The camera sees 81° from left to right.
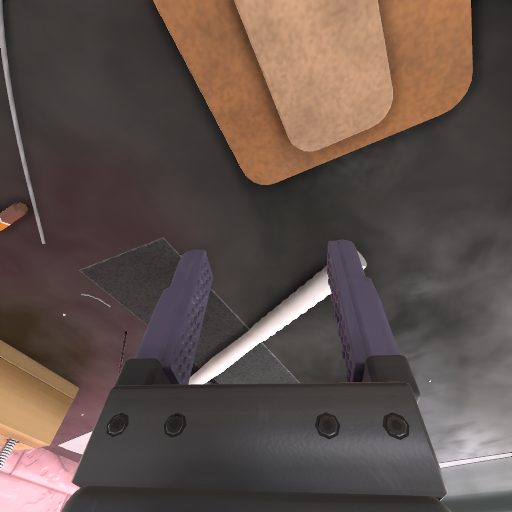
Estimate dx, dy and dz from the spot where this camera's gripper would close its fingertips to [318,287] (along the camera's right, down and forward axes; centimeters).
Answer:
(3.3, 1.7, 5.0)

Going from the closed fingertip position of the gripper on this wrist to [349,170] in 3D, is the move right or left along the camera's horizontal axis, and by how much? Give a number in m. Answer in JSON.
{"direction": "right", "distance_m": 0.041}

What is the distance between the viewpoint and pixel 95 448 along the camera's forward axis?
6.1cm

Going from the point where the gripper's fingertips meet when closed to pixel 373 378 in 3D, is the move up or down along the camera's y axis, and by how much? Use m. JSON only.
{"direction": "down", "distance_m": 0.029}

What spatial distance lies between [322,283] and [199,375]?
0.145 meters

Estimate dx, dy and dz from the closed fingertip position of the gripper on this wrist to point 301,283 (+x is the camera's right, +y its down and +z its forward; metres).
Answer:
(0.025, 0.017, 0.068)

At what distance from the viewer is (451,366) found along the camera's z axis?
25.1 cm

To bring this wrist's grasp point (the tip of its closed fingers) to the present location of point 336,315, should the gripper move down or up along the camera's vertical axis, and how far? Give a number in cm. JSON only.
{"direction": "down", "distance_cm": 2.0}

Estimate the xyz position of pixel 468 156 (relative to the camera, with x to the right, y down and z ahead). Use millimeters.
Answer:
(100, -47, 140)

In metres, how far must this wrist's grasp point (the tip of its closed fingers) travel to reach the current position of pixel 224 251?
0.060

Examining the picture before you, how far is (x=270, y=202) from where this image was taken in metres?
0.161

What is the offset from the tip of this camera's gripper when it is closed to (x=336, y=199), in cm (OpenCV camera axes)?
(3.8, -3.1, 2.8)

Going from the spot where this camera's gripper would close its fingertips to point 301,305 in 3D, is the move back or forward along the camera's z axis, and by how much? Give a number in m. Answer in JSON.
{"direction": "forward", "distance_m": 0.060}

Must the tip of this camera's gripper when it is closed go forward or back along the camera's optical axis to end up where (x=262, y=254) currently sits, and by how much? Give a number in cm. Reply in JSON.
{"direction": "forward", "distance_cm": 5.4}

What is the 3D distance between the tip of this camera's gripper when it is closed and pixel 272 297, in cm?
8.3

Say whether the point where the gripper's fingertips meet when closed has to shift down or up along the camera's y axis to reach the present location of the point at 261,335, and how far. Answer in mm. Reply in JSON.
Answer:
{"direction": "down", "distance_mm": 55}

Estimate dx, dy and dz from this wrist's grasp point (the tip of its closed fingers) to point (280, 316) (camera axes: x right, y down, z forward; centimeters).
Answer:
(1.2, 3.9, 6.9)

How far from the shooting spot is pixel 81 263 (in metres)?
0.197
